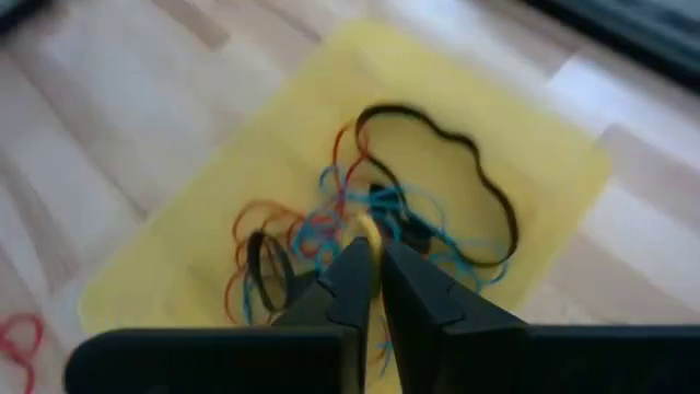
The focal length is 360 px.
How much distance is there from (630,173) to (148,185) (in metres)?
0.374

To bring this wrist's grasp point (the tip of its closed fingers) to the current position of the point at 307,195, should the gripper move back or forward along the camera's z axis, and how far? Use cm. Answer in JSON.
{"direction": "forward", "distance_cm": 16.7}

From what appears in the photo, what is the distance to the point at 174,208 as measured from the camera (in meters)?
0.289

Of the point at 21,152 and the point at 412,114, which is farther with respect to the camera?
the point at 21,152

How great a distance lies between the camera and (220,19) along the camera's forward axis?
35.5 cm

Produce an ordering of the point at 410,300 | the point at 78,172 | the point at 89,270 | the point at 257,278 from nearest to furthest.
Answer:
1. the point at 410,300
2. the point at 257,278
3. the point at 89,270
4. the point at 78,172

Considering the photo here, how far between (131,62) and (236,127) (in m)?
0.146

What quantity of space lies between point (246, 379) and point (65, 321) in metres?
0.320

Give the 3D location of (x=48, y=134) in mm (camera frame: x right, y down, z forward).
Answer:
(-285, -60, 334)

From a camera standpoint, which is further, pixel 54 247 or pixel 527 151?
pixel 54 247

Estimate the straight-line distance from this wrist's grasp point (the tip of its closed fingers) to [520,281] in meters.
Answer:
0.167

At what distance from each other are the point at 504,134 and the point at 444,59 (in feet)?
0.277

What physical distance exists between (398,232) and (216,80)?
223mm

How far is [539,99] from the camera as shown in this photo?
0.916ft

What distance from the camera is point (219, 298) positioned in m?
0.258

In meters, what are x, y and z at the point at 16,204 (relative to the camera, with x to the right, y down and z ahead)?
(-0.293, 0.006, 0.312)

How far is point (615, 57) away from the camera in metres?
0.283

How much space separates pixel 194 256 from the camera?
0.892ft

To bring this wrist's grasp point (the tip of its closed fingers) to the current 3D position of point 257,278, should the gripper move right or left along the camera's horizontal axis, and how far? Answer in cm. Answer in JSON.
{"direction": "left", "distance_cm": 7.6}

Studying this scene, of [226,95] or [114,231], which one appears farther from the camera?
[226,95]

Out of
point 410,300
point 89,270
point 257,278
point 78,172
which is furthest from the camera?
point 78,172

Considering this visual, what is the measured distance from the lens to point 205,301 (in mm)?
259

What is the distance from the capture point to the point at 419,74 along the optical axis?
0.301 m

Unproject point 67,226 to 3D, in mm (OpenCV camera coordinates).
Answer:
(-237, 24, 297)

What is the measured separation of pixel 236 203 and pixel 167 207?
6.0cm

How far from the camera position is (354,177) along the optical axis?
0.902 ft

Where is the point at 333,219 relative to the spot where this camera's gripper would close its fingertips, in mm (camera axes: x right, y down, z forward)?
(-22, -2, 156)
